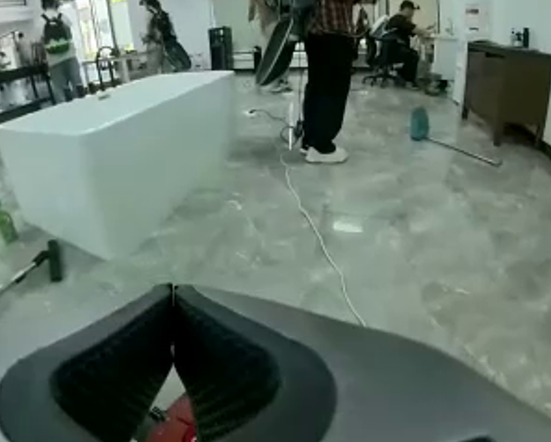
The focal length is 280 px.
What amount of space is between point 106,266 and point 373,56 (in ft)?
15.274

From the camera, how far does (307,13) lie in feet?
4.206

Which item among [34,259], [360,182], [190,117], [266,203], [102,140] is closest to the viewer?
[102,140]

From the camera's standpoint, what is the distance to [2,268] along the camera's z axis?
35.08 inches

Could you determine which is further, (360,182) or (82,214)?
(360,182)

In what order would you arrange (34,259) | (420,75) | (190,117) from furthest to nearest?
(420,75) → (190,117) → (34,259)

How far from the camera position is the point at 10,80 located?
6.472ft

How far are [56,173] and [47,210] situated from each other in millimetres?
303

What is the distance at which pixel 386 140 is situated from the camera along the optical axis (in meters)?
2.241

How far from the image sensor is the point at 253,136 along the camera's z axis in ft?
7.347

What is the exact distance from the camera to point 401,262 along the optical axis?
1184 millimetres

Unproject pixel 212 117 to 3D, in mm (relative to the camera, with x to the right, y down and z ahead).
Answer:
(-350, -599, 1554)

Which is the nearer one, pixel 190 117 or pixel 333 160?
pixel 190 117

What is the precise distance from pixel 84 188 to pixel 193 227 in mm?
552

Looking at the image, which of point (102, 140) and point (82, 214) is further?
point (82, 214)

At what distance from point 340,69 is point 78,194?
147.9 centimetres

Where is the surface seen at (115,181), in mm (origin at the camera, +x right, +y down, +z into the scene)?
(-570, -127, 904)

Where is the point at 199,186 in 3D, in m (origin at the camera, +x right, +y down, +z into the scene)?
(-0.425, -0.187, 1.568)

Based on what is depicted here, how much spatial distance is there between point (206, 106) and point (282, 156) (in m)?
0.675

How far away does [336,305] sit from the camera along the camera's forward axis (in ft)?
3.320

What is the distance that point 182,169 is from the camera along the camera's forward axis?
1.336 m

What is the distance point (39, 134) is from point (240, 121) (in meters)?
2.014

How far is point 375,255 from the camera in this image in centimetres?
121.7
